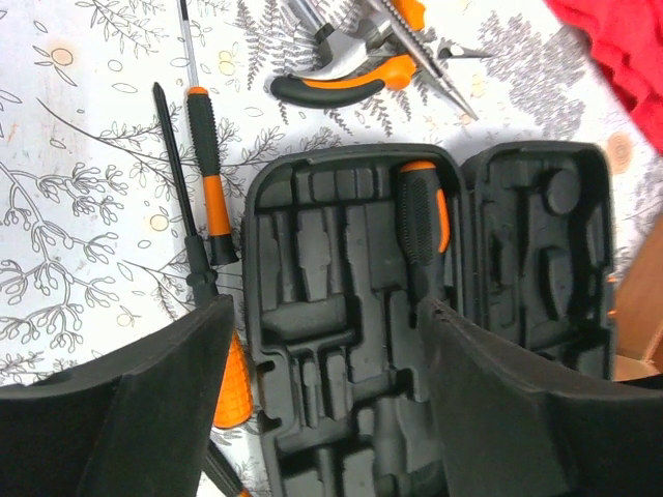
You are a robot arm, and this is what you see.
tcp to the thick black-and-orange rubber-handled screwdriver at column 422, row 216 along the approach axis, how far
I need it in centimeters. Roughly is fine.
9

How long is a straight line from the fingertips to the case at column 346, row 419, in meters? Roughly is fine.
0.14

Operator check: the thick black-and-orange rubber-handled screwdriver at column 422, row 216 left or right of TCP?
right

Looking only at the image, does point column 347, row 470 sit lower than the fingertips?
yes

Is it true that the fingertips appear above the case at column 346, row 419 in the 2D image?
yes

